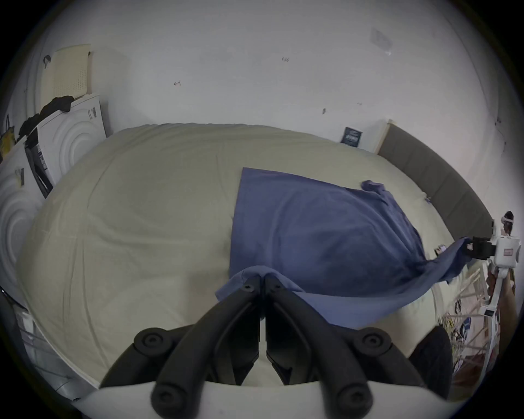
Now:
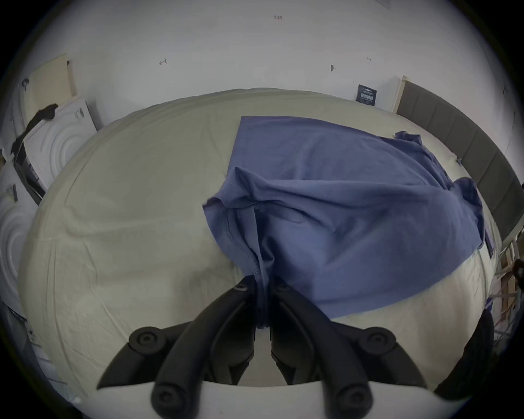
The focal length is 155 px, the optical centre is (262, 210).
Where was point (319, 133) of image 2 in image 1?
[295, 189]
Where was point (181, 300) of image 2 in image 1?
[208, 284]
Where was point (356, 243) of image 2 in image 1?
[298, 264]
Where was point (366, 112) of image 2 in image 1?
[347, 157]
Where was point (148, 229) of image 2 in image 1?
[185, 246]
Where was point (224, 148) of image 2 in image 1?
[230, 196]
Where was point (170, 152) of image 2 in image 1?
[191, 191]
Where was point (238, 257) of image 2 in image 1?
[238, 264]
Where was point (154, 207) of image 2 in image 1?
[187, 232]
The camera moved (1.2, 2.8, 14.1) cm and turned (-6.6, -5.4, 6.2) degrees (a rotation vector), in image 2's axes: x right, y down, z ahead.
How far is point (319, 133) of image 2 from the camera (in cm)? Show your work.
In image 1: (295, 189)
Lens distortion: too large to triangulate
Estimated depth ≈ 25.5 cm
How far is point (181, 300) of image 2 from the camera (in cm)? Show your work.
In image 1: (208, 284)
Lens distortion: too large to triangulate
Estimated depth ≈ 9.9 cm
